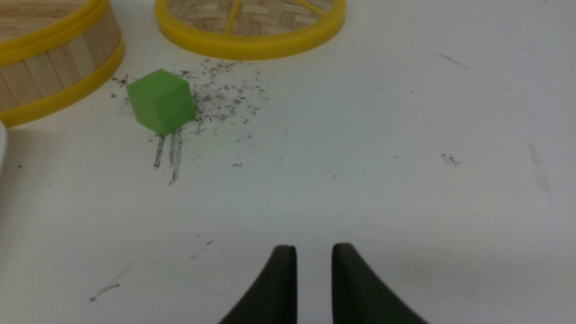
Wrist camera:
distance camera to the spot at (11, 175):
29.4 cm
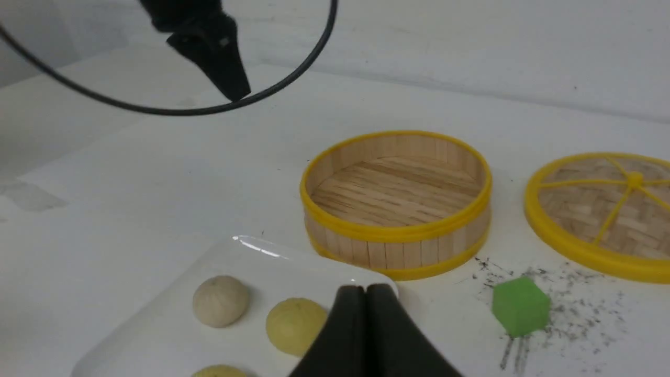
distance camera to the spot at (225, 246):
57.0 cm
